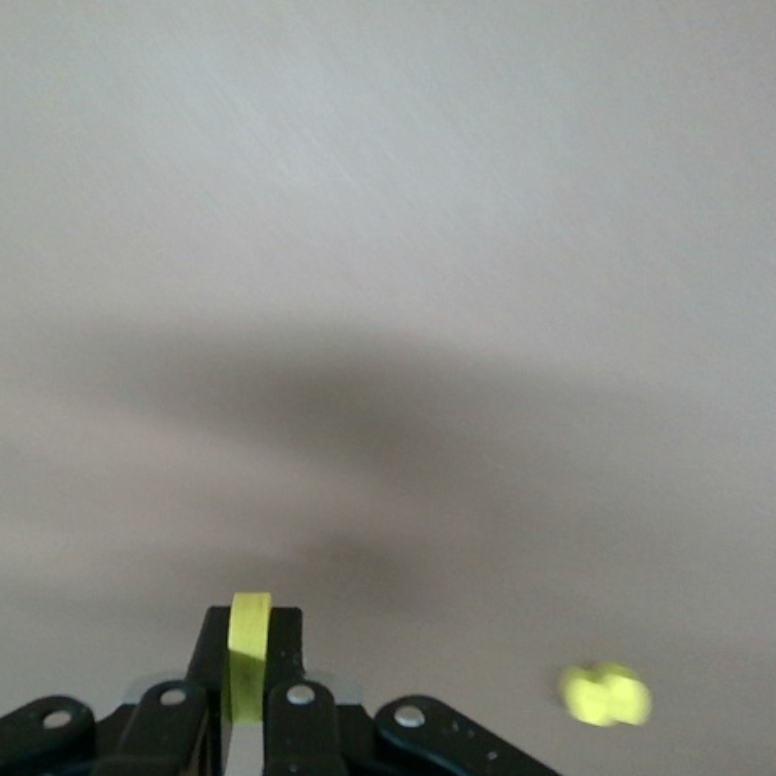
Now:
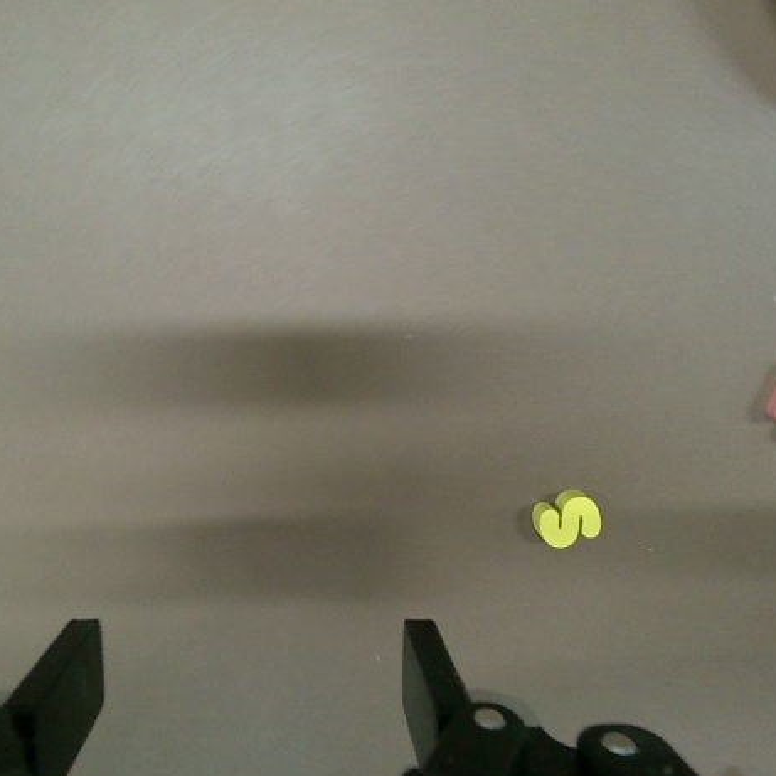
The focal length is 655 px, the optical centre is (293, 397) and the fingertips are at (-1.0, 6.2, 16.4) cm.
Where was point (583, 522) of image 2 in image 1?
[626, 706]
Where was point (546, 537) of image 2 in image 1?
[575, 707]
